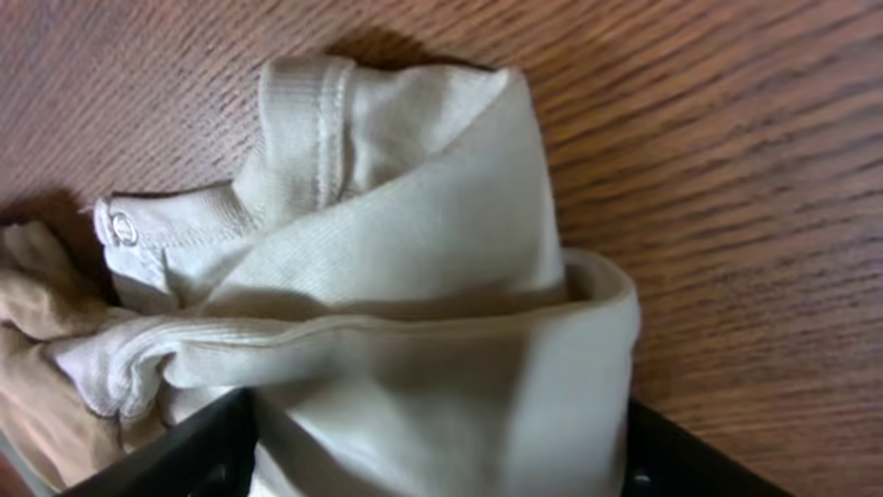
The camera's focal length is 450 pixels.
Pointing the TCP at the small round button located at (120,222) means moving it in the image up.
To grasp the tan cloth located at (35,289), the jaws have to slide left.
Measured along the approach axis, the fingertips are short of the small round button located at (120,222) by 4 centimeters.
